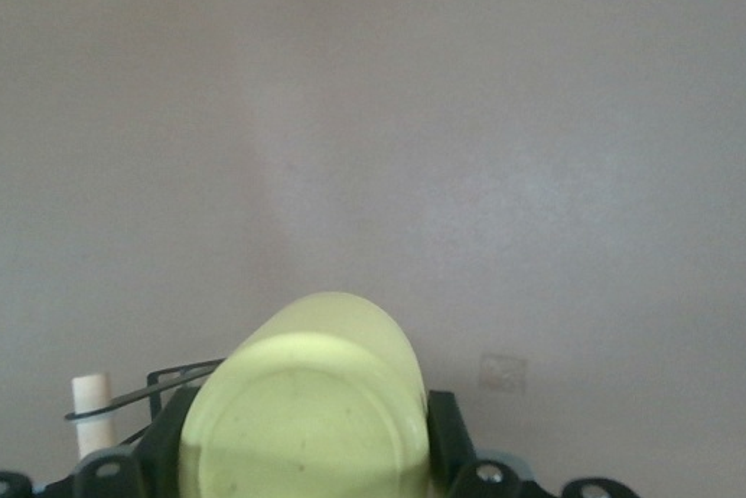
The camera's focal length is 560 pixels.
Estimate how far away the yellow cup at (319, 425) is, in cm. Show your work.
Actual size ≈ 5.5 cm
Endpoints: (185, 425), (424, 425)
Apparent size = 424 - 185 = 239 px
Depth = focal length · actual size / apparent size = 560 · 5.5 / 239 = 12.9 cm
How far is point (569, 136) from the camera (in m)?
0.376
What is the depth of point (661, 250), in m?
0.357
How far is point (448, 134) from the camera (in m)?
0.390
